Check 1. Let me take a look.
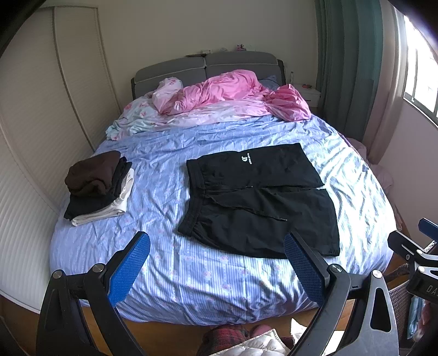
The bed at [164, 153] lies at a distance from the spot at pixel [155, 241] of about 44.2 cm.
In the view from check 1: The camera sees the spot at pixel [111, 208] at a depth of 54.8 cm.
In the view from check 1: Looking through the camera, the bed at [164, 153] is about 77.7 cm away.
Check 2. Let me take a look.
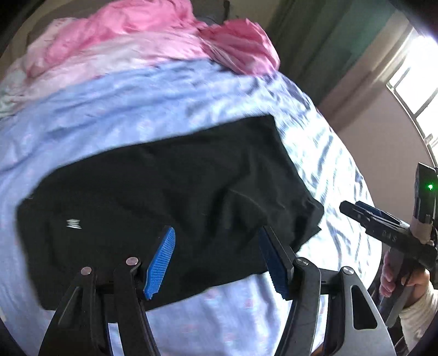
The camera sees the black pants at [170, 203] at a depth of 23.5 cm.
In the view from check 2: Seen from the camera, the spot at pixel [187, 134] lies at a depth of 27.2 cm.
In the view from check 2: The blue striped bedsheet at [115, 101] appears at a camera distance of 25.3 cm.
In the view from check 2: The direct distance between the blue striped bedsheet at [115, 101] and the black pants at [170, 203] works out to 23.1 cm.
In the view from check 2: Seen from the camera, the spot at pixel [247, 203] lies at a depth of 27.6 cm.
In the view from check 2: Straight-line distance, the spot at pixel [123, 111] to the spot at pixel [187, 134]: 14.5 cm.
